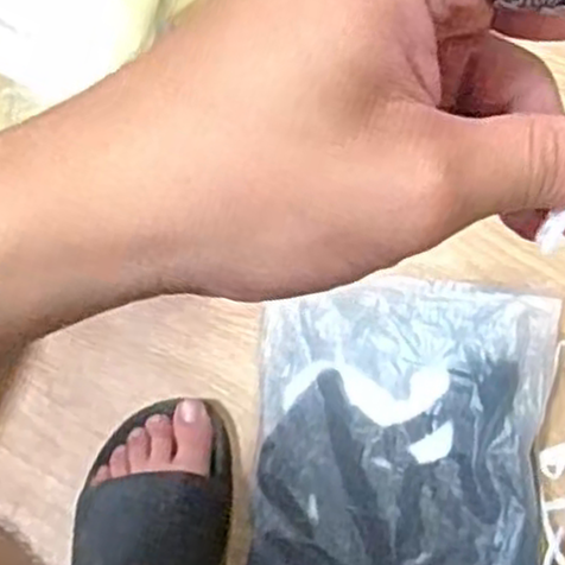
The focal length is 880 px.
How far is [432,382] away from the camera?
0.657m

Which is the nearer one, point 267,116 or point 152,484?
point 267,116

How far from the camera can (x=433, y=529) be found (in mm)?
638

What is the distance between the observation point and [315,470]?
2.167ft

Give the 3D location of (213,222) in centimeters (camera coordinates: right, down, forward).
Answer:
(-1.2, -1.1, 16.4)

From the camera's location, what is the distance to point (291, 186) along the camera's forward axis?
0.161 metres

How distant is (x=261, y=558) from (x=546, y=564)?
214 mm

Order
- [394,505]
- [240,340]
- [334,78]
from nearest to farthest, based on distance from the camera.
[334,78] < [394,505] < [240,340]

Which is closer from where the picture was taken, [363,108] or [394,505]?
[363,108]

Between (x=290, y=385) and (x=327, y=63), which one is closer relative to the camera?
(x=327, y=63)

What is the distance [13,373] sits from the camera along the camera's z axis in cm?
75.3

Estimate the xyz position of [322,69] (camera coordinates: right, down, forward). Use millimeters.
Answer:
(7, -39, 158)

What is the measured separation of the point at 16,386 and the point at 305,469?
257 mm

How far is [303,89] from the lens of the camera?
15.8 cm

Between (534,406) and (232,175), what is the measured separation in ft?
1.783

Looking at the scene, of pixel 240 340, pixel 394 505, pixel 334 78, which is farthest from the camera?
pixel 240 340

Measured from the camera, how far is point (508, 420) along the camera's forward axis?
650 millimetres

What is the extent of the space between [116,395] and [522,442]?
333 mm

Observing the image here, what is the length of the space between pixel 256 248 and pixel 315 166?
0.063ft

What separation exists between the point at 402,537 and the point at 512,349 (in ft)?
0.524

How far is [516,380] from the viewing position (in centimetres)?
65.4

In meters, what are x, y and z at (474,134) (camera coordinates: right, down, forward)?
(0.039, -0.030, 0.172)

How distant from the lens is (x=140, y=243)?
0.167 meters
